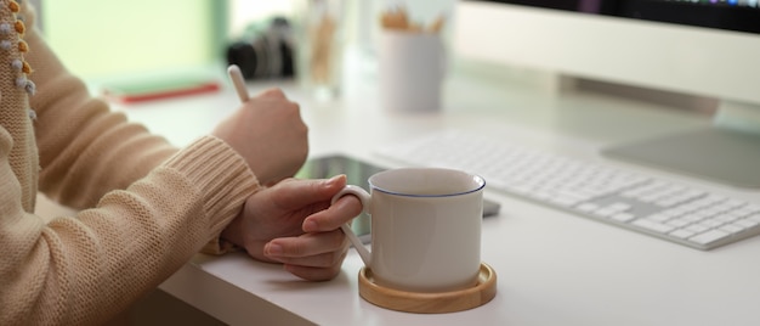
What's your best estimate of how long the round wooden coaster is? No need to be exact. Use a full sentence.
In the real world, the longest dimension of the round wooden coaster is about 0.1 m.
what depth is the black camera at
No need to be exact. Use a full sentence.
From the viewpoint of this photo, the black camera is 2.3 m away.
What's the distance from my viewpoint to the round wooden coaster? No need to be exact. Use a full sentence.
In camera coordinates, the round wooden coaster has a depth of 1.3 m.
